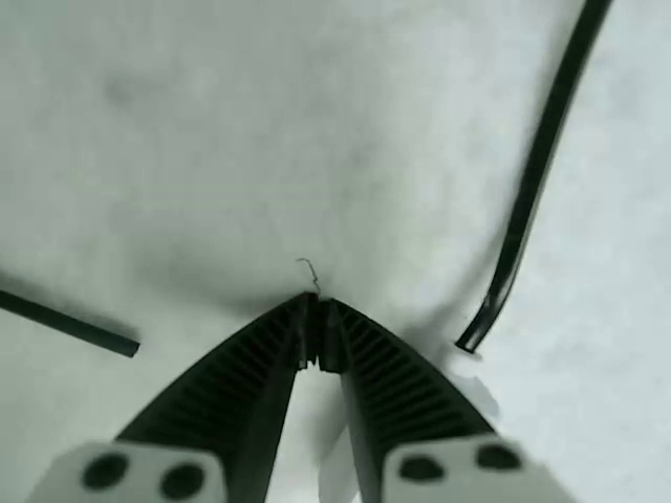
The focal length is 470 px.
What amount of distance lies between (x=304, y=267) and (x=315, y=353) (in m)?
0.03

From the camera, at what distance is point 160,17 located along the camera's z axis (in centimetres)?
11.8

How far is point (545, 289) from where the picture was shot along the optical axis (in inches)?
5.85

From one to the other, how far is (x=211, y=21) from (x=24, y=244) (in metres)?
0.08

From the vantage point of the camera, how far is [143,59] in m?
0.12

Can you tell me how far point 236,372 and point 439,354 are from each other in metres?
0.07

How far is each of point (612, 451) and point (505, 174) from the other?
11.2 cm

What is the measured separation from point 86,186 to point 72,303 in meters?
0.04

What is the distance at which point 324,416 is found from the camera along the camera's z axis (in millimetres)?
157

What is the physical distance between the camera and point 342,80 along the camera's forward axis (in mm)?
126

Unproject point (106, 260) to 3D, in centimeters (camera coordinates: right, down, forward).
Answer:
(-6.3, 0.4, 13.5)

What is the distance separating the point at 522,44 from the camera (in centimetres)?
12.8

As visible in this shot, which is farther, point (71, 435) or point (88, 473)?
point (71, 435)

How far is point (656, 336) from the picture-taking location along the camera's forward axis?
0.16 m

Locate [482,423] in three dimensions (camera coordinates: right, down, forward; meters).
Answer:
(0.028, 0.033, 0.087)

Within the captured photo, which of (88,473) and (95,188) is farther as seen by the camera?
(95,188)

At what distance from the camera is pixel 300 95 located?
12.7 cm

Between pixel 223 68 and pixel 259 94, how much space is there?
11 millimetres

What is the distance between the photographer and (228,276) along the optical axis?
5.49 inches

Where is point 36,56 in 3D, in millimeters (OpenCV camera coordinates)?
(-73, -47, 118)

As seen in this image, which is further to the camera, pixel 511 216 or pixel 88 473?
pixel 511 216
